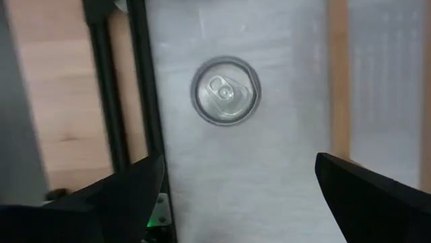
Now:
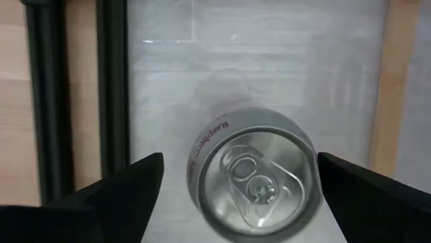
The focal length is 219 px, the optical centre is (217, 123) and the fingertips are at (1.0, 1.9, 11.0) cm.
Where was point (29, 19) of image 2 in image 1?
[91, 34]
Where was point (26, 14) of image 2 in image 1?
[89, 31]
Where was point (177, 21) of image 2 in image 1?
[184, 23]
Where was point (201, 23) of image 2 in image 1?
[208, 20]
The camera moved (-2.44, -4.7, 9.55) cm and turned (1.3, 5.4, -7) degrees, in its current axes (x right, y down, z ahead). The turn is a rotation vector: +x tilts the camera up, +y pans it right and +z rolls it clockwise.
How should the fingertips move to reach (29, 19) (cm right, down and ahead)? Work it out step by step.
Same point in image 1: (91, 34)
Lens distortion: small
With the camera's turn undone = (91, 34) rotated by (-1.3, -5.4, 7) degrees = (76, 18)
Shift in x = 76 − 29 = 47 px
Pixels from centre = 76 − 217 = -141 px
Depth = (focal length × move right − pixels from centre × move ahead) / shift = (219 × (-2.44) − (-141) × 9.55) / 47 = (-534.36 − (-1346.55)) / 47 = 812.19 / 47 = 17.3 cm
Right of the camera ≈ -15.1 cm
Down from the camera ≈ -8.4 cm
From the fingertips = (right, down, depth) − fingertips = (-15.1, -8.4, 17.3) − (1.0, 1.9, 11.0) = (-16.1, -10.3, 6.3) cm
If I closed now, would that point be between the fingertips? no
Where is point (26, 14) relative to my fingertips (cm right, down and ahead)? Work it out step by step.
Same point in image 1: (89, 31)
Lens distortion: small
With the camera's turn undone = (89, 31) rotated by (-1.3, -5.4, 7) degrees = (74, 15)
Shift in x = 74 − 26 = 48 px
Pixels from centre = 74 − 217 = -143 px
Depth = (focal length × move right − pixels from centre × move ahead) / shift = (219 × (-2.44) − (-143) × 9.55) / 48 = (-534.36 − (-1365.65)) / 48 = 831.29 / 48 = 17.3 cm
Right of the camera ≈ -15.3 cm
Down from the camera ≈ -8.7 cm
From the fingertips = (right, down, depth) − fingertips = (-15.3, -8.7, 17.3) − (1.0, 1.9, 11.0) = (-16.3, -10.6, 6.3) cm
If I closed now, would that point be between the fingertips? no
